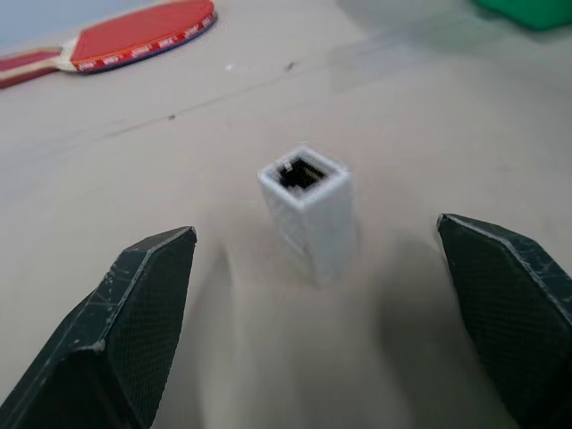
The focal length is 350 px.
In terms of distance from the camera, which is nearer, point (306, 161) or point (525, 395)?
point (525, 395)

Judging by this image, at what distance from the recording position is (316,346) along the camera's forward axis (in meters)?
0.09

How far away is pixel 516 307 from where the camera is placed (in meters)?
0.07

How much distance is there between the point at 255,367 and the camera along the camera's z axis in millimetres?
91

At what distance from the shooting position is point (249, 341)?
97 millimetres

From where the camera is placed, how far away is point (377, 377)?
0.08m

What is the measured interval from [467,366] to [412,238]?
39 mm

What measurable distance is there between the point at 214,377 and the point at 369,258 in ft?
0.18

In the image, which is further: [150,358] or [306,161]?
[306,161]

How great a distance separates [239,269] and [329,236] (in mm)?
35

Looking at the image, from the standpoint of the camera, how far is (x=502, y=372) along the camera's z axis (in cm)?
6.8

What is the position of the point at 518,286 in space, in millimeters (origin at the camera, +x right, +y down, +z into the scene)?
(43, 13, 64)

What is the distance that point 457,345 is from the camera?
85 millimetres

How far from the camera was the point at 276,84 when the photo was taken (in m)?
0.21

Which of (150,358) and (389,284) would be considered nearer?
(150,358)

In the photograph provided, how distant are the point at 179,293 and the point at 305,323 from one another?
3.5 centimetres

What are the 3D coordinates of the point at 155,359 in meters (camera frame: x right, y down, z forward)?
(-0.026, 0.029, 0.070)

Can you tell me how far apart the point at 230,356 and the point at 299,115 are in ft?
0.40

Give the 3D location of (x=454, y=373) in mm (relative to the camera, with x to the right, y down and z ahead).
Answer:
(39, 37, 81)

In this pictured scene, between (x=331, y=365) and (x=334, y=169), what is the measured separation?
0.05m

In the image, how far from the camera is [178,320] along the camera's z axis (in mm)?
84
